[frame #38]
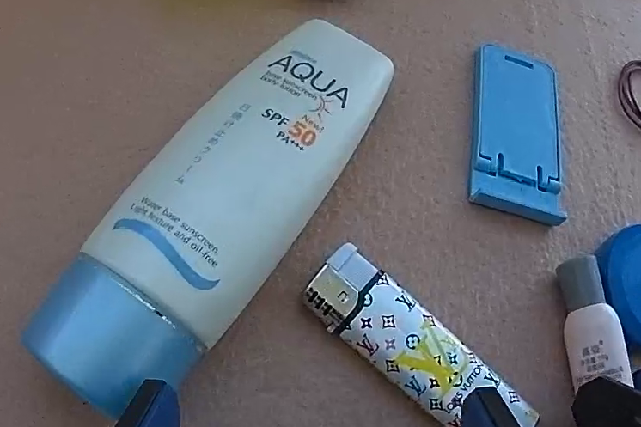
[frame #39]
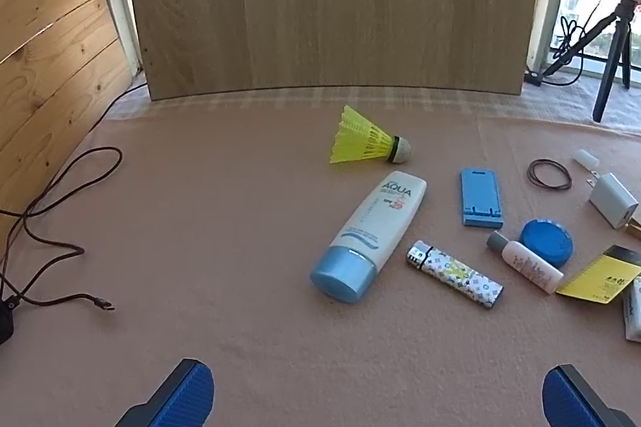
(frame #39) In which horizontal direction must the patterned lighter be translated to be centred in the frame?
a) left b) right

a

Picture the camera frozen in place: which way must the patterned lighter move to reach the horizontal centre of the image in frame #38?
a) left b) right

a

